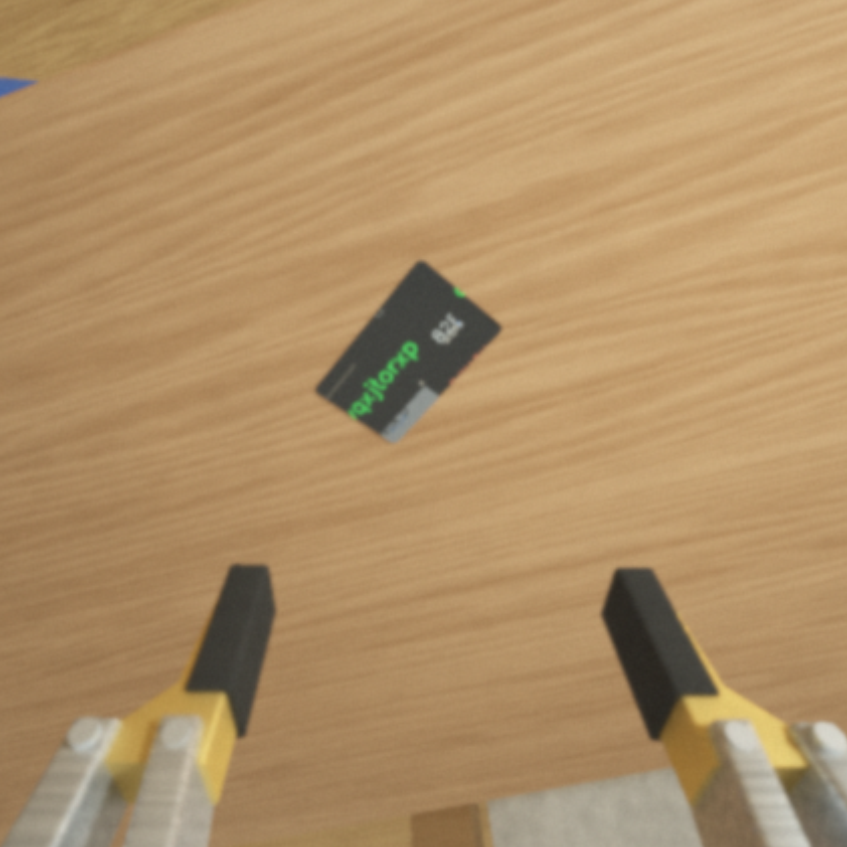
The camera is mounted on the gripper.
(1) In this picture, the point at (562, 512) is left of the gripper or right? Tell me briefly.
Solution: I'm going with right.
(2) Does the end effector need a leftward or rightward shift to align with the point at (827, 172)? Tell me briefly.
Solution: Right.
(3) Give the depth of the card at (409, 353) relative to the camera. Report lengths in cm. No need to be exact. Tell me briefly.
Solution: It's 26 centimetres away.
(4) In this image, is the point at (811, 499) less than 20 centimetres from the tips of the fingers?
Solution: No
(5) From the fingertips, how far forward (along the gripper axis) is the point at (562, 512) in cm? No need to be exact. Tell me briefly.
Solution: 16 centimetres.
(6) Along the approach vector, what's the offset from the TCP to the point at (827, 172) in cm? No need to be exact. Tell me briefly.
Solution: I'd say 16 centimetres.
